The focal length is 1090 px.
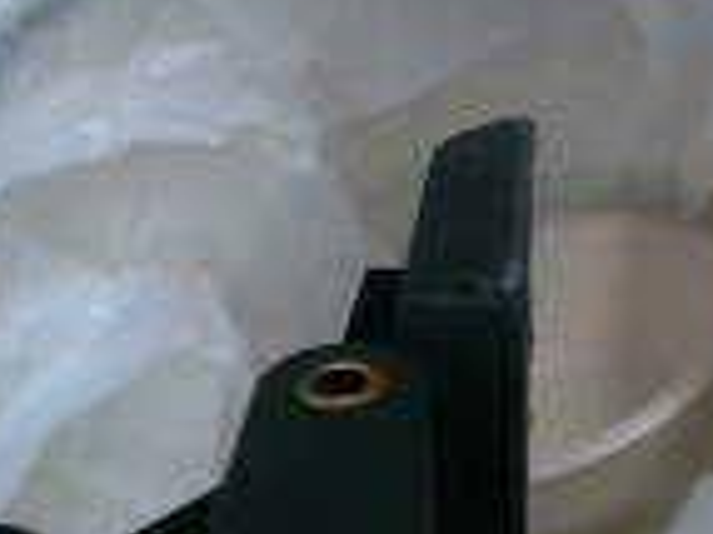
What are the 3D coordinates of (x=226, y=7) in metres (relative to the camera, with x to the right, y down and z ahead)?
(-0.031, -0.063, 0.267)

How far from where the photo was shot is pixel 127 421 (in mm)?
292

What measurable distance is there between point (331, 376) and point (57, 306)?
0.215m

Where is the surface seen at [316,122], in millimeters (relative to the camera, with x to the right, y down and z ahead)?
(-10, -41, 313)

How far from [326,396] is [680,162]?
226 mm

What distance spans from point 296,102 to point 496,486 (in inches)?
9.06

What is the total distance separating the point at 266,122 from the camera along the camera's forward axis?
306mm

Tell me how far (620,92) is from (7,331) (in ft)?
0.523

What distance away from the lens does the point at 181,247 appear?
0.324 metres

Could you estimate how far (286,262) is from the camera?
0.360 metres

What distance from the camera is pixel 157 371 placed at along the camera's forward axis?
29.8cm

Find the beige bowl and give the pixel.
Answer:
(625, 351)

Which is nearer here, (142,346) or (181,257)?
(142,346)

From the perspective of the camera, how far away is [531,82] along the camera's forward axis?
287 millimetres

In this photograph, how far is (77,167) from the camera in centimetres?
28.7

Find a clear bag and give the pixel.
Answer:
(92, 167)

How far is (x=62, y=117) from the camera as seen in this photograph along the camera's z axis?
0.283 m
